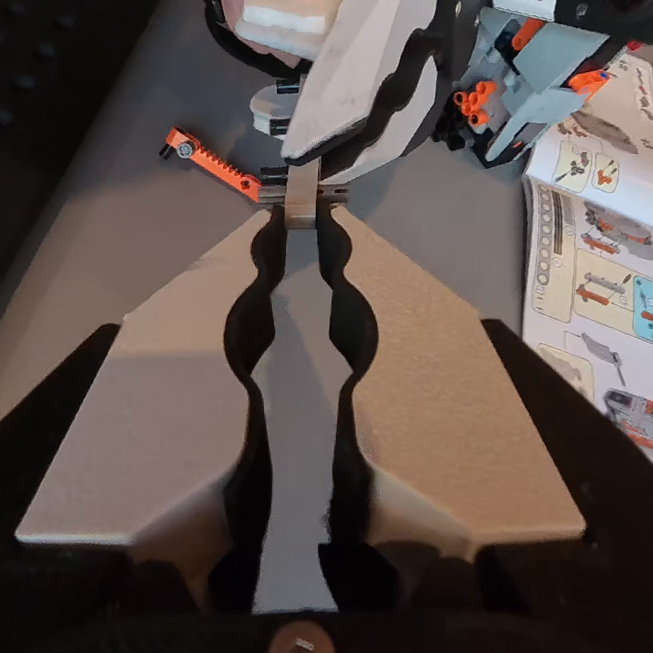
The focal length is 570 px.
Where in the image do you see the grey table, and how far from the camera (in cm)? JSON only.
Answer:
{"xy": [145, 244], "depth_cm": 25.2}

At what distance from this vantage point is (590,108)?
1.317 feet

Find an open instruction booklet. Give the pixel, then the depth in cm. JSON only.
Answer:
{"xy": [617, 318], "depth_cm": 32.9}

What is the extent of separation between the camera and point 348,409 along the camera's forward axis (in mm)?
82

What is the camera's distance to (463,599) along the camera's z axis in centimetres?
6.2

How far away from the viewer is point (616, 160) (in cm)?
36.7

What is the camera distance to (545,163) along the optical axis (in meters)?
0.353

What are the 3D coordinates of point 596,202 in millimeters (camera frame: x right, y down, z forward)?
(173, -82, 365)

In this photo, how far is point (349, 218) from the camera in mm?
123

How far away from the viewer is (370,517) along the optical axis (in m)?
0.075

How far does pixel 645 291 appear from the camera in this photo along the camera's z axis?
0.342 meters

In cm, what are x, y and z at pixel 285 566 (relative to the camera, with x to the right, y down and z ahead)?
(-1.6, 8.7, 22.5)

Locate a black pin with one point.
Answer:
[278,174]
